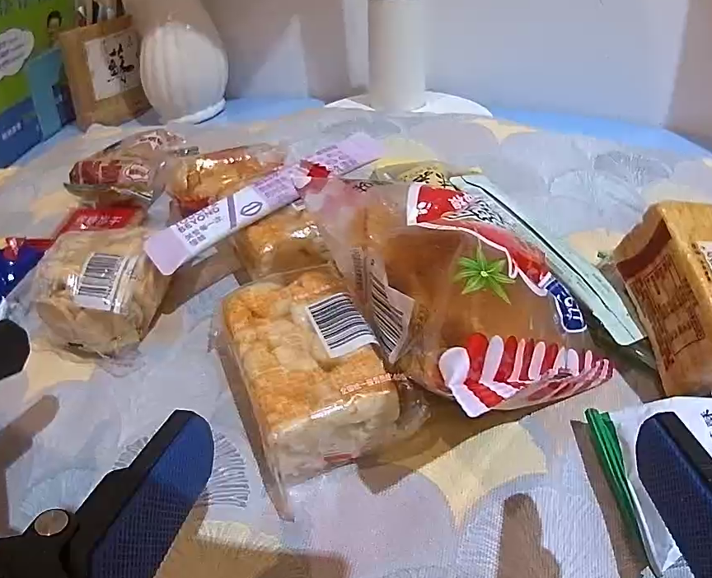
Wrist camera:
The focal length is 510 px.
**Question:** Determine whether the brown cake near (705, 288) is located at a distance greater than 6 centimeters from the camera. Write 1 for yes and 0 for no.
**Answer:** 1

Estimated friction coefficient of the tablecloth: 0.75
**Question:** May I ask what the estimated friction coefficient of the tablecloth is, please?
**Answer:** It is 0.75.

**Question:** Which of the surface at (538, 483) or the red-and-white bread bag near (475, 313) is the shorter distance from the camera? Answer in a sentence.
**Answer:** The red-and-white bread bag near (475, 313) is in front.

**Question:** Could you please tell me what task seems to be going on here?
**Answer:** A two-fingered gripper appears to be reaching toward packaged snacks on a table, perhaps to pick one up.

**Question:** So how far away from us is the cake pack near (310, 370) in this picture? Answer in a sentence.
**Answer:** The cake pack near (310, 370) sits about 16.0 centimeters away.

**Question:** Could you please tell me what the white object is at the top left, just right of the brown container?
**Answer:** It is a white vase with a ribbed body.

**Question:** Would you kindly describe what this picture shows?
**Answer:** Various wrapped breads and snacks lie on a pattern-covered table, with a white vase and a brown container behind them and dark gripper fingers in the foreground.

